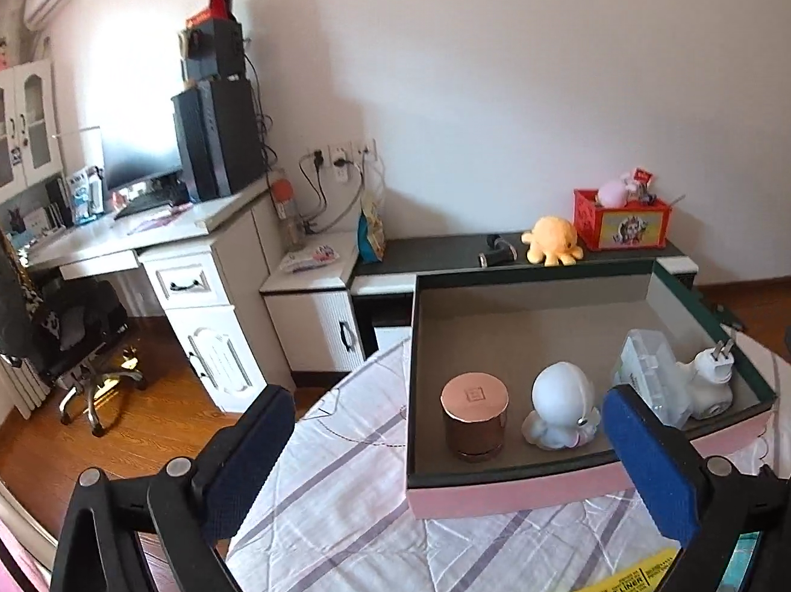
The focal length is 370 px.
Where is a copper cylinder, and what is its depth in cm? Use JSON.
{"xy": [472, 399], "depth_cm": 23.8}
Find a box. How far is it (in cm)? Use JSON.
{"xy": [640, 225], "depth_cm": 117.8}
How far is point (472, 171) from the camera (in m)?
1.295
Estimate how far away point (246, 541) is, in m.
0.183
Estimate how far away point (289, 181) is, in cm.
126.1
